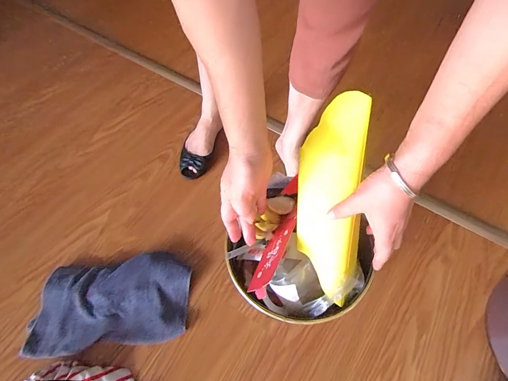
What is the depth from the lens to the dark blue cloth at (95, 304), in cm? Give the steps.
Edge pixels: (28, 324), (188, 302)
True span parallel to the image plane ~ 32.7 cm
Apparent span = sqrt((188 - 28)**2 + (324 - 302)**2) = 162 px
Focal length ~ 290 px
Depth = focal length * true span / apparent span = 290 * 32.7 / 162 = 58.5 cm
